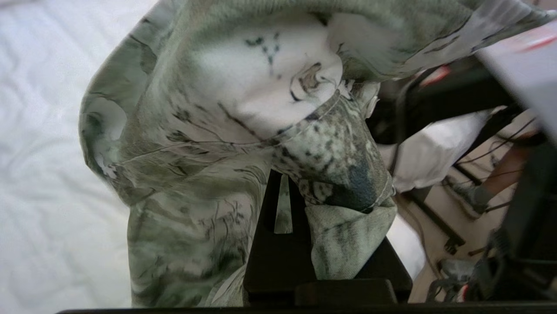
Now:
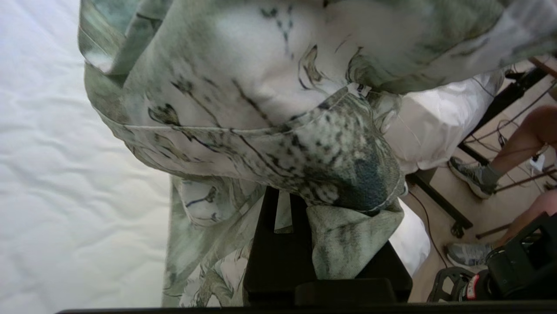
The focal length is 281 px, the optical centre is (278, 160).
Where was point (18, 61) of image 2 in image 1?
[63, 81]
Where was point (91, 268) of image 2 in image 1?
[131, 267]
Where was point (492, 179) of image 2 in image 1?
[484, 199]
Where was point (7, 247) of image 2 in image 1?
[61, 246]
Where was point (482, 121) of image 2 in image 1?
[475, 143]
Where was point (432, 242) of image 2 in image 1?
[427, 258]
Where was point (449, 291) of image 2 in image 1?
[441, 300]
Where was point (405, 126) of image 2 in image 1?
[403, 147]
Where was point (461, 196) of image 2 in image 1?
[454, 214]
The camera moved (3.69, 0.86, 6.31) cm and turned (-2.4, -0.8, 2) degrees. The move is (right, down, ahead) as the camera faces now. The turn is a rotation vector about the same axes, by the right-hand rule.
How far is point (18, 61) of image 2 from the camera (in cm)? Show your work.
Match in image 1: (63, 81)
Lens distortion: small
Corrected for the turn = (63, 81) rotated by (2.4, 0.8, -2) degrees = (64, 77)
Disparity in x = 64 - 18 = 46 px
Pixels from centre = 64 - 278 = -214 px
Depth = (focal length × move right - pixels from centre × move ahead) / disparity = (281 × 3.69 - (-214) × 6.31) / 46 = (1036.89 - (-1350.34)) / 46 = 2387.23 / 46 = 51.9 cm
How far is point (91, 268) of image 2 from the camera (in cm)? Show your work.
Match in image 1: (131, 267)
Lens distortion: small
Corrected for the turn = (131, 267) rotated by (2.4, 0.8, -2) degrees = (142, 258)
Disparity in x = 142 - 91 = 51 px
Pixels from centre = 142 - 278 = -136 px
Depth = (focal length × move right - pixels from centre × move ahead) / disparity = (281 × 3.69 - (-136) × 6.31) / 51 = (1036.89 - (-858.16)) / 51 = 1895.05 / 51 = 37.2 cm
